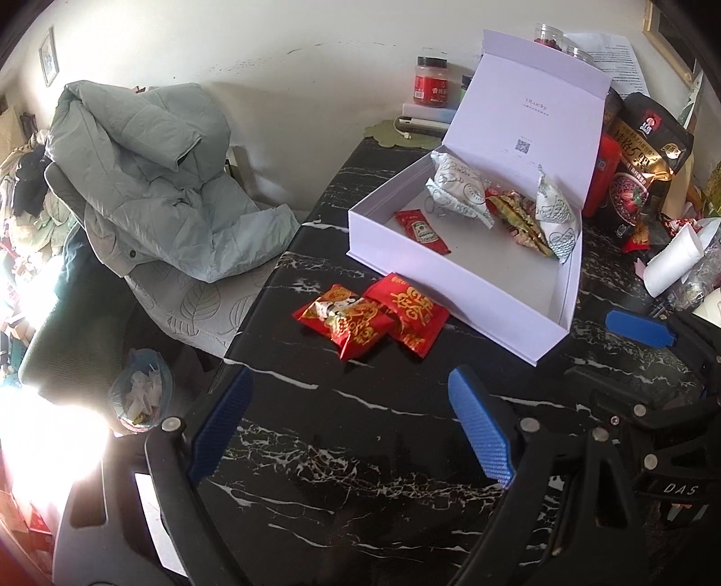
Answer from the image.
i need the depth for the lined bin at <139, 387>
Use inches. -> The camera is 25.8 inches from the lined bin at <139, 387>.
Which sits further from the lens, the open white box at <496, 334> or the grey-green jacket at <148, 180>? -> The grey-green jacket.
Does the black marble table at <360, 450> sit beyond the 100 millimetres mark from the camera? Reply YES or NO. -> YES
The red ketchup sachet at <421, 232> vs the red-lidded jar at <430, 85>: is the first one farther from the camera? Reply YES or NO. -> NO
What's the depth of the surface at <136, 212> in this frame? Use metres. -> Estimated at 0.425 metres.
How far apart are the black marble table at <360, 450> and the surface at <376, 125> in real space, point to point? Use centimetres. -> Around 59.5 centimetres.
